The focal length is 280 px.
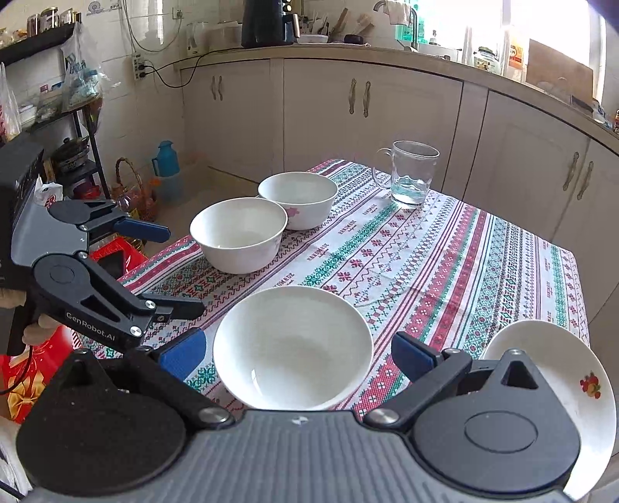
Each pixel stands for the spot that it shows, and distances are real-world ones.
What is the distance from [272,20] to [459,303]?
1.365 meters

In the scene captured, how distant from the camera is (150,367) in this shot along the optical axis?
0.077 metres

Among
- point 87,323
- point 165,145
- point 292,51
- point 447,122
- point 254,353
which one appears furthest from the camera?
point 165,145

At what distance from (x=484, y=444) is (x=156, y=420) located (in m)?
0.067

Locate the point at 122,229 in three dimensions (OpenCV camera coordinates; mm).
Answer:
(-168, -35, 236)

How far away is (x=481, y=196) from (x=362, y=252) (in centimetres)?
77.2

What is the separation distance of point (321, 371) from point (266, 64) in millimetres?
1314

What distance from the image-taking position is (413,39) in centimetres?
92.4

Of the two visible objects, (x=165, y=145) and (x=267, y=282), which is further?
(x=165, y=145)

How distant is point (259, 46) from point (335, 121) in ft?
1.777

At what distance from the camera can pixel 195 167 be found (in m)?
1.597

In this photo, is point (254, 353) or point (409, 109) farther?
point (409, 109)

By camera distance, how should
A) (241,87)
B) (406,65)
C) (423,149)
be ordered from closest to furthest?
(423,149) → (406,65) → (241,87)

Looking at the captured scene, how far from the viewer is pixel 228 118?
1404 millimetres

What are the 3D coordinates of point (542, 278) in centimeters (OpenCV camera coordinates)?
(36.6, 1.9, 31.8)

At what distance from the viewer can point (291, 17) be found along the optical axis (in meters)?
0.947

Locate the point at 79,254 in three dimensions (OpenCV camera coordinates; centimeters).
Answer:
(-15.4, -0.8, 15.9)

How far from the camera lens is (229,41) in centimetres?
118.0

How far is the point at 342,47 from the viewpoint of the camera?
2.673 ft

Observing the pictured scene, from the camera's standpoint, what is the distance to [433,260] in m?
0.348

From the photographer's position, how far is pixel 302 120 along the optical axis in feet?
3.754

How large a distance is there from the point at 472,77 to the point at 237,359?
37.62 inches

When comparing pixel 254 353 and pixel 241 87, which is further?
pixel 241 87
